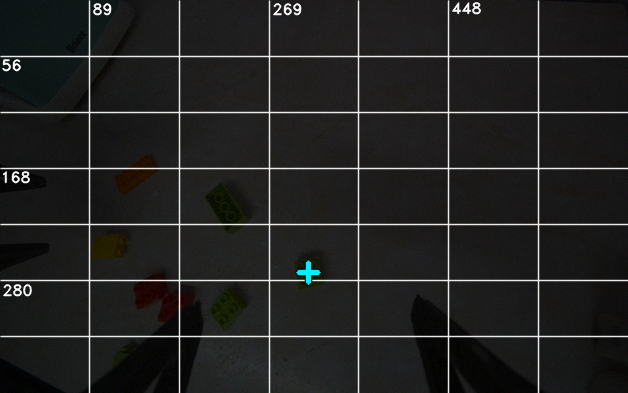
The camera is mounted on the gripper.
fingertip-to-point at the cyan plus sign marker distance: 18 cm
